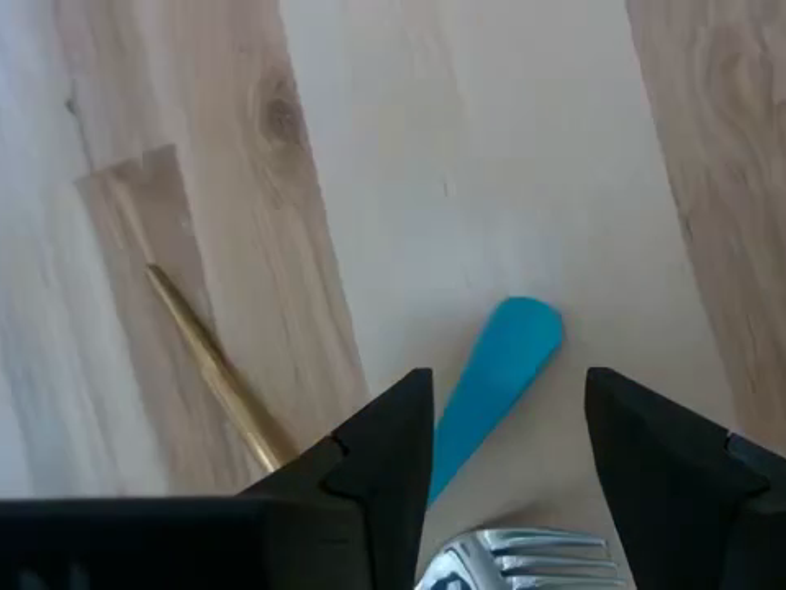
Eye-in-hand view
Sweeping the thin gold utensil at 215,372 farther from the turquoise-handled utensil at 490,382: fingers go on which side of the thin gold utensil at 215,372, right or left, in the camera view?
Right
If someone looked at this image through the back of the sheet, on which side of the thin gold utensil at 215,372 would they see the turquoise-handled utensil at 490,382, right or left?
Left
